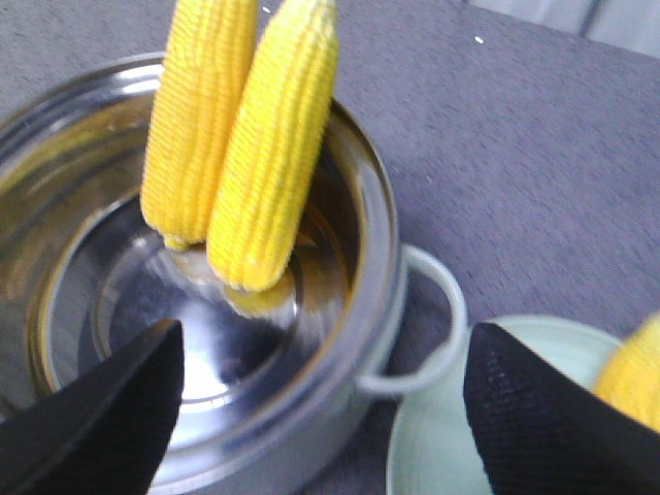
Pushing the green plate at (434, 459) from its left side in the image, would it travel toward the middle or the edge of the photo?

the edge

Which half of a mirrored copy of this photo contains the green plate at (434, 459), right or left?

left

